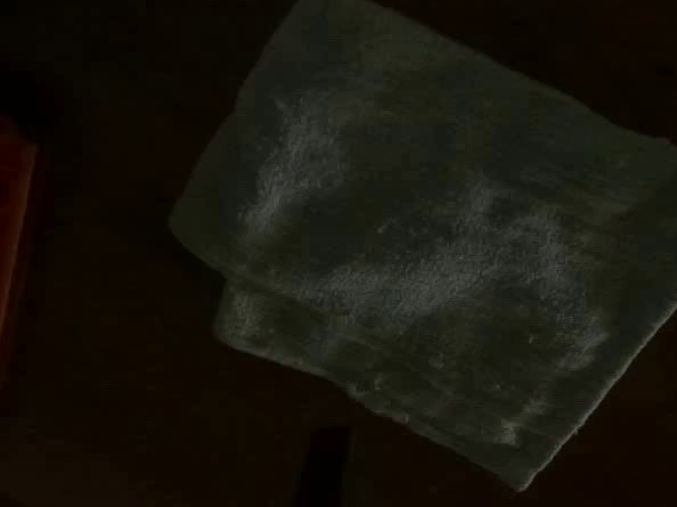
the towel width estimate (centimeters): 24.3
